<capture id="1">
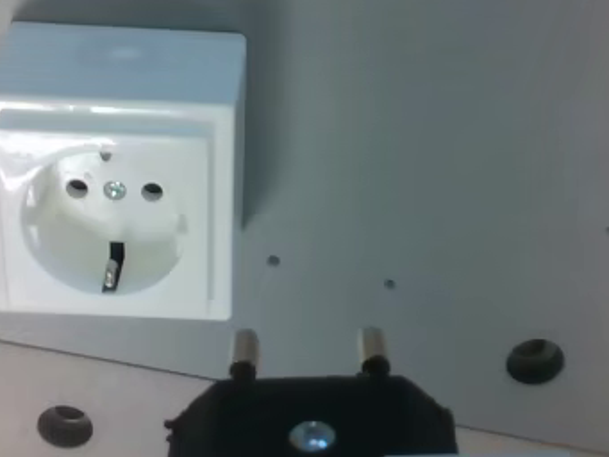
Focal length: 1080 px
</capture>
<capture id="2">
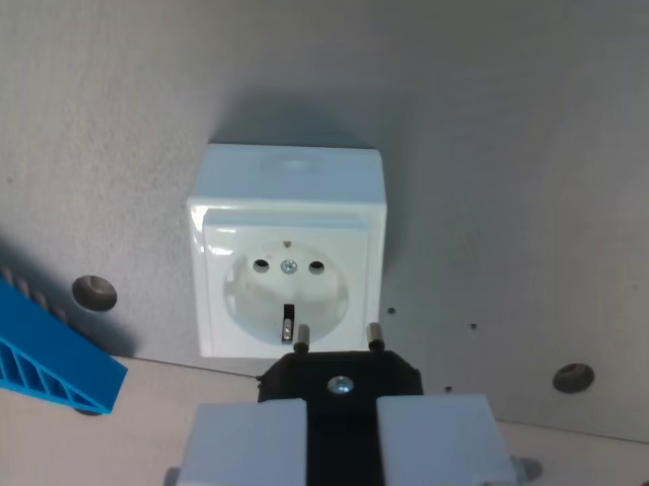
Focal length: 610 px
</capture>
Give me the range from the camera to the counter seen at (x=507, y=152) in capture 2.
I'd estimate 223 millimetres.
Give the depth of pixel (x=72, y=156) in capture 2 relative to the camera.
Its depth is about 225 millimetres.
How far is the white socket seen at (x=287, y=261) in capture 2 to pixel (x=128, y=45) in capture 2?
~90 millimetres
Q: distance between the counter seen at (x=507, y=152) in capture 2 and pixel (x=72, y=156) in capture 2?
roughly 158 millimetres
